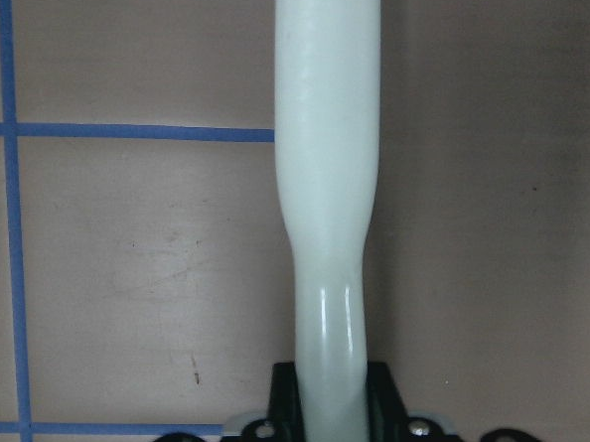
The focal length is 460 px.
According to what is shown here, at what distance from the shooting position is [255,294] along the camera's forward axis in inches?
14.39

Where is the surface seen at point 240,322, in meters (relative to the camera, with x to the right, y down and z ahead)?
(-0.043, 0.081, 0.368)

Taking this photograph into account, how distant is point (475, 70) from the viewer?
1.140 feet

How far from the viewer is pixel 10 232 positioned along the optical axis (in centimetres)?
35.5

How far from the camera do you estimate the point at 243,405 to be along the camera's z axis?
14.84 inches

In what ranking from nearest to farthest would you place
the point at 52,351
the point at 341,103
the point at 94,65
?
the point at 341,103
the point at 94,65
the point at 52,351

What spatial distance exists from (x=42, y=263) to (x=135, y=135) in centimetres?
12.4

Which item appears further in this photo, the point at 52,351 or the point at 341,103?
the point at 52,351

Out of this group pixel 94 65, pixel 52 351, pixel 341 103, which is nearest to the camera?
pixel 341 103

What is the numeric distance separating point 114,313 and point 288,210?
0.835 feet

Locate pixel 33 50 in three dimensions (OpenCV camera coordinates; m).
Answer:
(-0.191, -0.125, 0.339)

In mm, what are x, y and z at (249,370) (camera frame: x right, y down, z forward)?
(-37, 122, 373)

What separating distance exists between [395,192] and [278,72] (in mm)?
206

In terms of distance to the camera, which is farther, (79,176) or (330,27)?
(79,176)

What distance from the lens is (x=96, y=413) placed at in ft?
1.231

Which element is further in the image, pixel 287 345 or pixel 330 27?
pixel 287 345

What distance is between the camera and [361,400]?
130 mm

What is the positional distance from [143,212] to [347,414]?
270 millimetres

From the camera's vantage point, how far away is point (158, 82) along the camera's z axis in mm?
344

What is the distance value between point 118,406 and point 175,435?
0.308 m

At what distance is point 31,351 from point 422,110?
0.360 metres

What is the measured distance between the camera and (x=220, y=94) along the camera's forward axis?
0.346 metres

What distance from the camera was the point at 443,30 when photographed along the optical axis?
34.3cm
